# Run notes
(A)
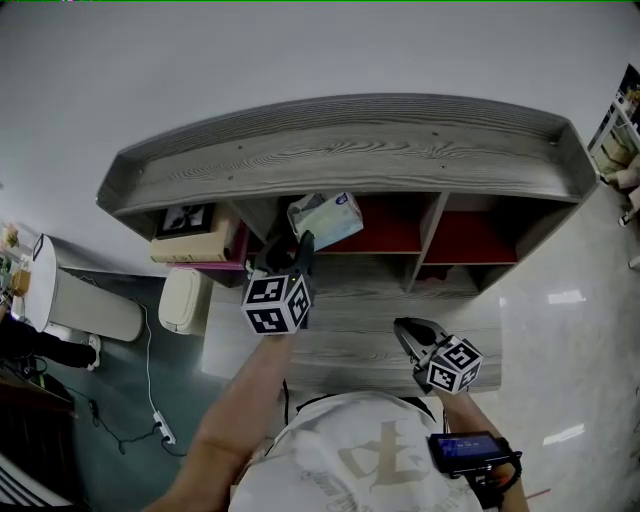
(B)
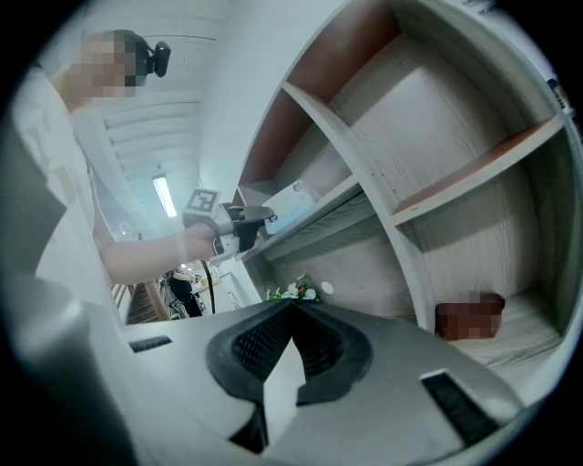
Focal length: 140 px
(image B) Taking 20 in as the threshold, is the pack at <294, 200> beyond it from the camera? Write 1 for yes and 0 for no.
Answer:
0
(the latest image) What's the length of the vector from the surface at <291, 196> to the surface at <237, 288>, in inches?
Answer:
Approx. 76 in
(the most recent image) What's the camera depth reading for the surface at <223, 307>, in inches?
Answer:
Approx. 52 in
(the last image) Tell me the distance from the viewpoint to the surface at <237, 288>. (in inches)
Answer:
Approx. 72 in
